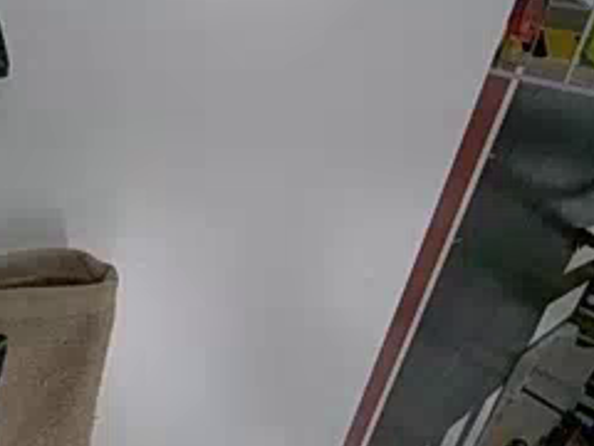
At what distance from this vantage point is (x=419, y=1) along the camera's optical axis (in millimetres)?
461

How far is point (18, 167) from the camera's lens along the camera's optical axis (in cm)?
26.5

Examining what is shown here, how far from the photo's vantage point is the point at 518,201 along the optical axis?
3925 mm

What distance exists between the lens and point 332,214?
49.6 cm

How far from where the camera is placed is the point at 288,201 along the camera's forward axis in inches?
17.38

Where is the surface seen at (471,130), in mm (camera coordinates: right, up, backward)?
(847, 461, -2786)

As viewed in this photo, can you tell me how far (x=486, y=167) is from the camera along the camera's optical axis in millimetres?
3169

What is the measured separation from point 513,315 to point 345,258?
528.3 centimetres

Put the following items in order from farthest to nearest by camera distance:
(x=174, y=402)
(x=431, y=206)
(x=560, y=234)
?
(x=560, y=234) > (x=431, y=206) > (x=174, y=402)

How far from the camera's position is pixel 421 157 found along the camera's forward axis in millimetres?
569

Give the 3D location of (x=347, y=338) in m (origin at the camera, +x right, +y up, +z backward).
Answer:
(0.054, -0.128, -0.615)

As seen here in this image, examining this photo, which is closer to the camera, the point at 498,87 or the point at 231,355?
the point at 231,355

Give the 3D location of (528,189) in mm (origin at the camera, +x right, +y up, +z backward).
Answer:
(1580, 236, -3980)

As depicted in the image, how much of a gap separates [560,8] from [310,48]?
1.818 meters

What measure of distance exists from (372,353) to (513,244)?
3.924 meters

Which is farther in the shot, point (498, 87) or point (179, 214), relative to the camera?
point (498, 87)

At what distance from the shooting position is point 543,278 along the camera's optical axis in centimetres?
567.4

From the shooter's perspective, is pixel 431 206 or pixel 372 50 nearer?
pixel 372 50

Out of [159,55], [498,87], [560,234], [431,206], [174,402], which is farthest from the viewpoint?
[560,234]

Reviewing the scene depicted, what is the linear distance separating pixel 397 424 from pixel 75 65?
13.529ft

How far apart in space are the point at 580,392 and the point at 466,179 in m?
7.475

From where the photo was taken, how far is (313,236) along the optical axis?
0.487 meters

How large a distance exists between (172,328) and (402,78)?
0.293 metres
